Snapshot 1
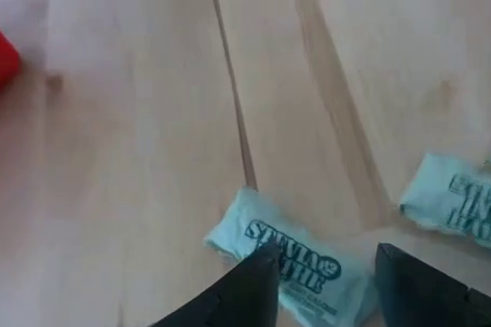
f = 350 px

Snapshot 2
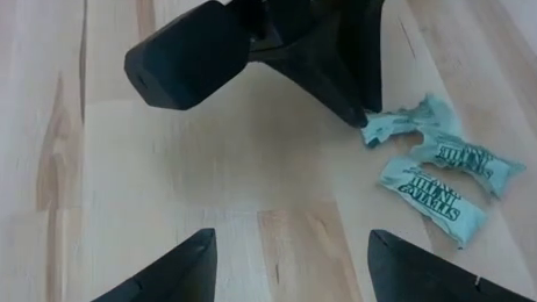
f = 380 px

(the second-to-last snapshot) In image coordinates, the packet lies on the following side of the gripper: right.
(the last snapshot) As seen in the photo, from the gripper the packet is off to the right.
